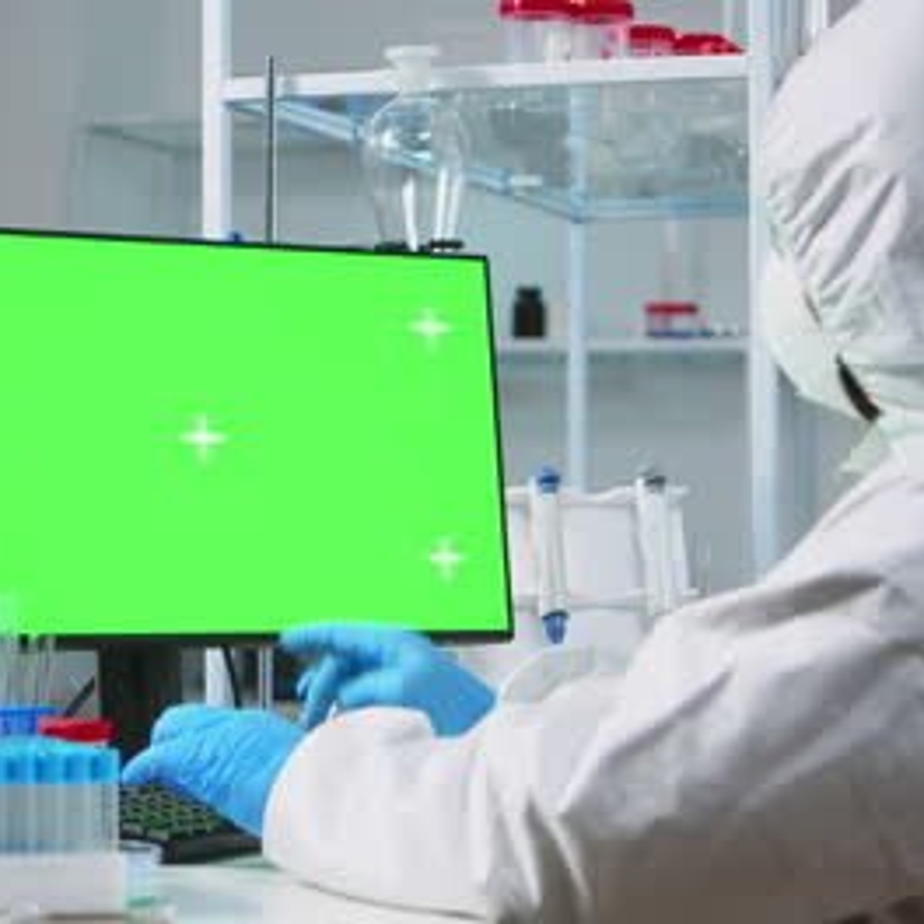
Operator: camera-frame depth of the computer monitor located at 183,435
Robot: ~9.5 feet.
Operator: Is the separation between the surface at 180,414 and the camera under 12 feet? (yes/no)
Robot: Yes.
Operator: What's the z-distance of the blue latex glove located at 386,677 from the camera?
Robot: ~8.7 feet.
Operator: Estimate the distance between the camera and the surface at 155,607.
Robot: ~9.4 feet.
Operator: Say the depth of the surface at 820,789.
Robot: ~7.1 feet.
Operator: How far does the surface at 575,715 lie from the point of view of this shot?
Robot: ~7.4 feet.
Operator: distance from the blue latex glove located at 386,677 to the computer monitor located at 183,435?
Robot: ~1.1 feet.
